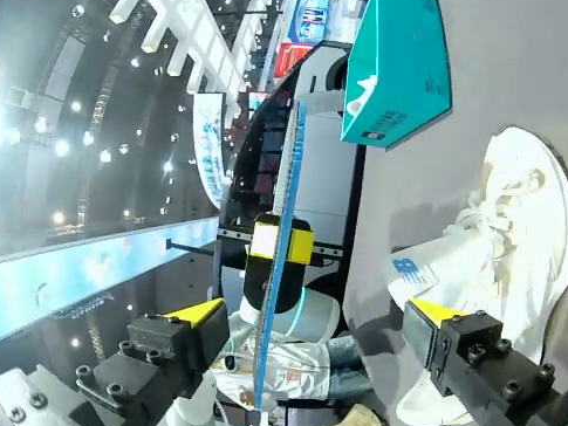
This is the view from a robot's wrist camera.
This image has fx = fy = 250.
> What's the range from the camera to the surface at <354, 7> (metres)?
~4.393 m.
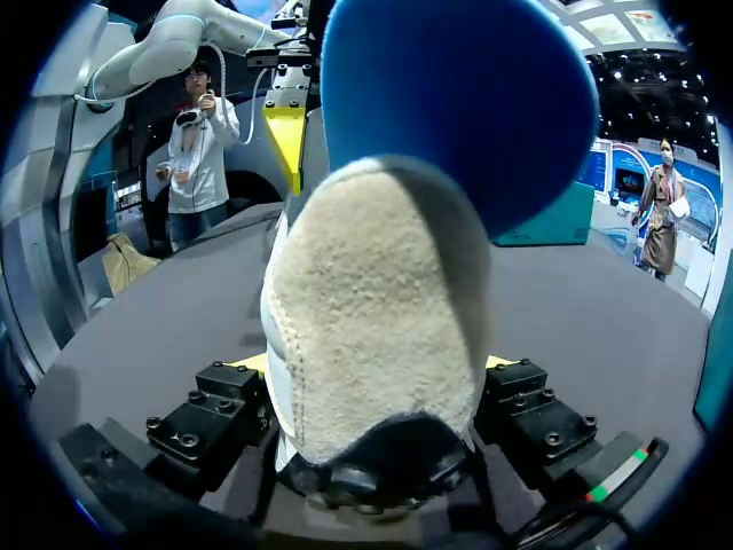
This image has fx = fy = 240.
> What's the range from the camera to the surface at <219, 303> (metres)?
~0.215 m.
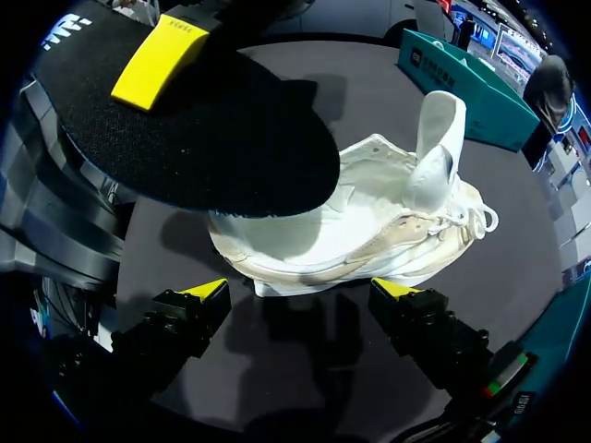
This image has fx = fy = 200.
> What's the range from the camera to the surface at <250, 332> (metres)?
~0.169 m.
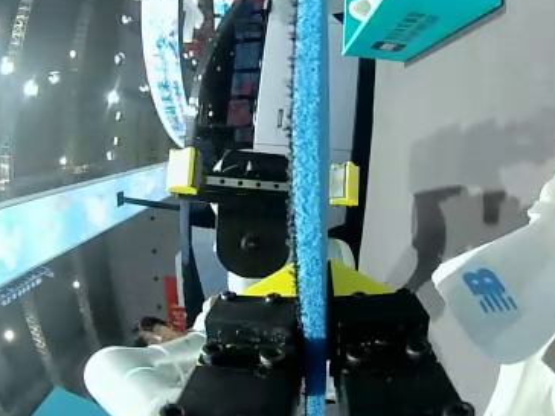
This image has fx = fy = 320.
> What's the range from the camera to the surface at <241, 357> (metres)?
~0.078 m.
